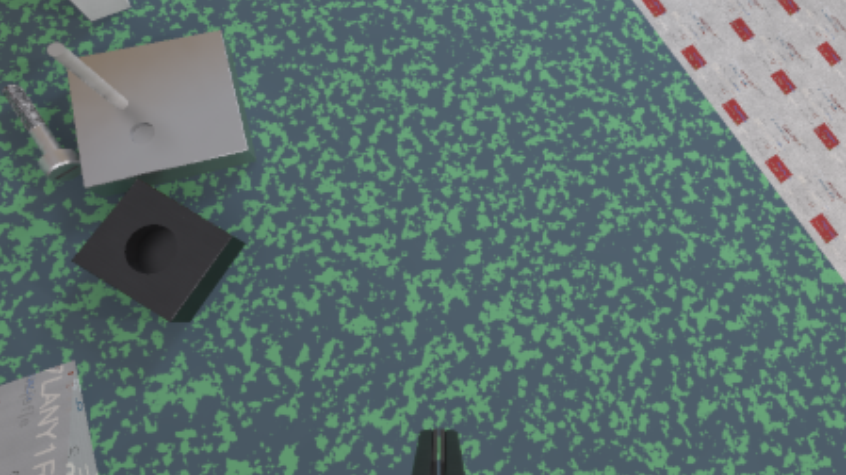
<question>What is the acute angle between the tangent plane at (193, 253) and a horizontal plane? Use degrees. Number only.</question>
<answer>0</answer>
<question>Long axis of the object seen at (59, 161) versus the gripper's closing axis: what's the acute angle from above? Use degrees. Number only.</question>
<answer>51</answer>
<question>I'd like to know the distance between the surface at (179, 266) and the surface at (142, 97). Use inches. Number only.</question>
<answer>5</answer>
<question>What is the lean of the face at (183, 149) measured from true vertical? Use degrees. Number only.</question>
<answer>90</answer>
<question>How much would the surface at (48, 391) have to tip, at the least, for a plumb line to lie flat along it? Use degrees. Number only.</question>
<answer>67</answer>
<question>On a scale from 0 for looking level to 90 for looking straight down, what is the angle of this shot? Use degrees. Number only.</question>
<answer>79</answer>
